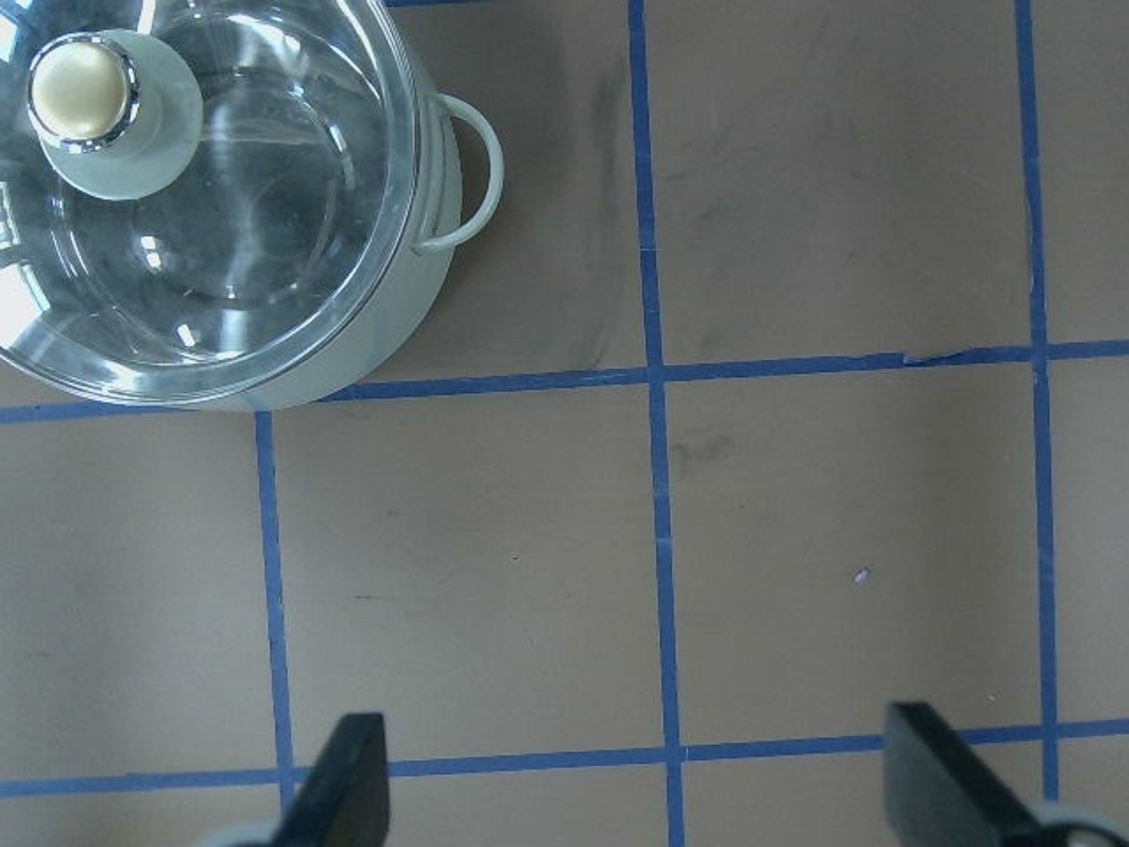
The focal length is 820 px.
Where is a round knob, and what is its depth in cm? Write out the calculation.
Position in the image: (80, 80)
Opposite edges: (30, 90), (129, 90)
Size in pixels = 129 - 30 = 99 px
Actual size: about 3.7 cm
Depth = focal length * actual size / size in pixels = 820 * 3.7 / 99 = 30.6 cm
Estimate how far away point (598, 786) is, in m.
0.511
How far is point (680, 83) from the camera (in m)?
0.490
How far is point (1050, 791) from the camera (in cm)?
51.1
